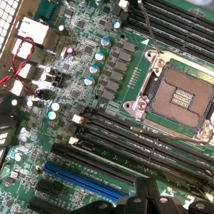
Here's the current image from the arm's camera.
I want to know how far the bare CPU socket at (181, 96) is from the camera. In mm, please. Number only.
206
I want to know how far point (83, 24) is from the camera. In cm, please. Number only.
21.3
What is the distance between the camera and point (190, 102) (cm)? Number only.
20.3
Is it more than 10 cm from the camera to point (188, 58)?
Yes
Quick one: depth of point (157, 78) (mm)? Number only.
206
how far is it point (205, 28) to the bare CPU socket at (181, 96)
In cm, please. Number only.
7.2
